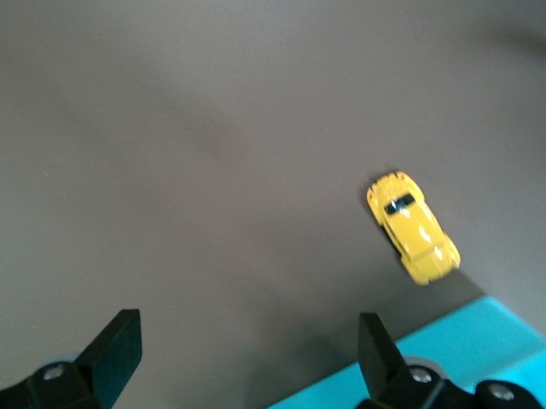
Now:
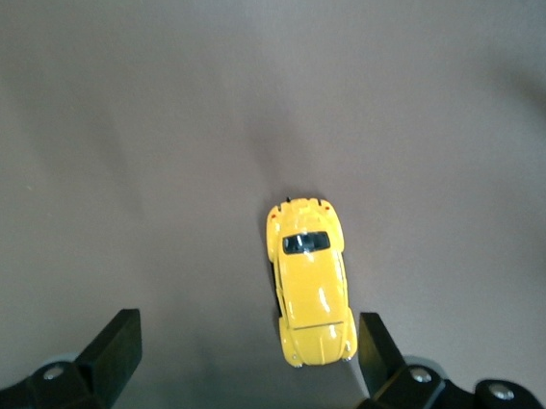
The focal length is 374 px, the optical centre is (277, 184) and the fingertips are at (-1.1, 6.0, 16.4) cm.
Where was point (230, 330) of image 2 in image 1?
[371, 279]
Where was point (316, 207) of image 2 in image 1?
[395, 179]
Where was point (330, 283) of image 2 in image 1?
[425, 222]
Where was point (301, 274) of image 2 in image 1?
[404, 224]
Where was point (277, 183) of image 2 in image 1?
[362, 173]
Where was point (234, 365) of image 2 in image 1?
[382, 300]
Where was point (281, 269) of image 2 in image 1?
[391, 227]
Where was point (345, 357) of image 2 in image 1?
[454, 267]
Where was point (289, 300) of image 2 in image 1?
[404, 243]
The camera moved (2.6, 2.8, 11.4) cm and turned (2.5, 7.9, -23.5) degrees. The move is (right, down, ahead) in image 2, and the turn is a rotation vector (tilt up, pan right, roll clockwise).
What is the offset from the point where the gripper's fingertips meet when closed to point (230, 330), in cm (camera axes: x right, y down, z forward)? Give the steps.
Match in image 1: (371, 279)
Lens distortion: small
Corrected for the turn = (371, 279) rotated by (-2.5, -7.9, 23.5) degrees = (272, 314)
Disparity in x = 272 − 230 = 42 px
Pixels from centre = 272 − 277 = -5 px
Depth = (focal length × move right − pixels from centre × move ahead) / disparity = (374 × 2.6 − (-5) × 11.4) / 42 = (972.4 − (-57)) / 42 = 1029.4 / 42 = 24.5 cm
Right of the camera = (x − centre x) × depth / focal length = (230 − 277) × 24.5 / 374 = -3.1 cm
Down from the camera = (y − centre y) × depth / focal length = (330 − 184) × 24.5 / 374 = 9.6 cm
From the fingertips = (right, down, depth) − fingertips = (-3.1, 9.6, 24.5) − (-1.1, 6.0, 16.4) = (-2.0, 3.6, 8.1) cm
If I closed now, would that point be between the fingertips? no
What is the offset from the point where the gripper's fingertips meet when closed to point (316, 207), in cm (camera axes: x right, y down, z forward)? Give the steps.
Match in image 1: (395, 179)
Lens distortion: small
Corrected for the turn = (395, 179) rotated by (-2.5, -7.9, 23.5) degrees = (331, 231)
Disparity in y = 231 − 207 = 24 px
Pixels from centre = 231 − 184 = 47 px
Depth = (focal length × move down − pixels from centre × move ahead) / disparity = (374 × 2.8 − 47 × 11.4) / 24 = (1047.2 − 535.8) / 24 = 511.4 / 24 = 21.3 cm
Right of the camera = (x − centre x) × depth / focal length = (316 − 277) × 21.3 / 374 = 2.2 cm
Down from the camera = (y − centre y) × depth / focal length = (207 − 184) × 21.3 / 374 = 1.3 cm
From the fingertips = (right, down, depth) − fingertips = (2.2, 1.3, 21.3) − (-1.1, 6.0, 16.4) = (3.3, -4.7, 4.9) cm
If I closed now, would that point be between the fingertips? no
